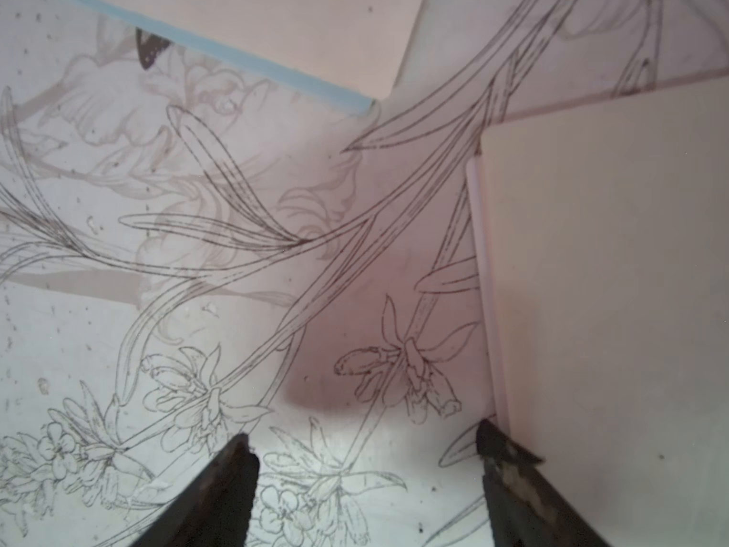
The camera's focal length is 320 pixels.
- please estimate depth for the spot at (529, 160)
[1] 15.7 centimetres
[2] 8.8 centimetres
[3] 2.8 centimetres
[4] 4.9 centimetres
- [2] 8.8 centimetres
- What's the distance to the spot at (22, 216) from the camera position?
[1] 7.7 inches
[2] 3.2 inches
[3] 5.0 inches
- [3] 5.0 inches
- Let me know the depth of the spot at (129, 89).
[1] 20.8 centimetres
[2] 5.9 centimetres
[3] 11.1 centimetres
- [3] 11.1 centimetres
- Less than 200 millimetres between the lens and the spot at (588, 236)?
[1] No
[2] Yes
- [2] Yes
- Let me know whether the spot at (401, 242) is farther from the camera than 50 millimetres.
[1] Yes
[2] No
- [1] Yes
